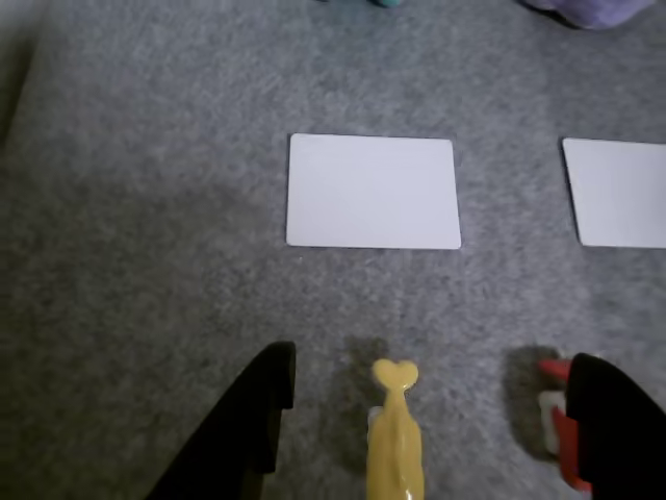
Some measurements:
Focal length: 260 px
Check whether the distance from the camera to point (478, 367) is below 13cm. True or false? false
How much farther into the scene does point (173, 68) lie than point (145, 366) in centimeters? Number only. 4.1
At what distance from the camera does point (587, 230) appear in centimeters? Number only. 19.9
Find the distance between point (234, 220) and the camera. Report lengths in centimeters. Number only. 19.8
